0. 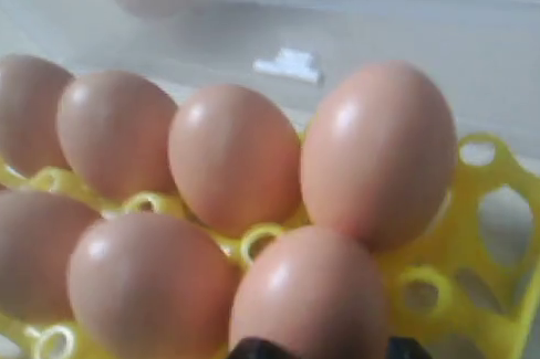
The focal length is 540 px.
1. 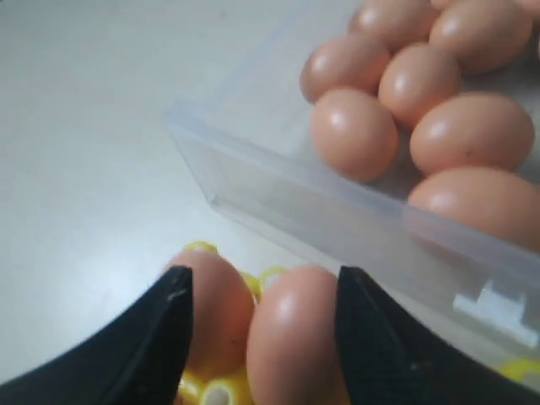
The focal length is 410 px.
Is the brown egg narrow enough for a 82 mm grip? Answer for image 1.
yes
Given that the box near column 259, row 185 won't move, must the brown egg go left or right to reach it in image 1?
left
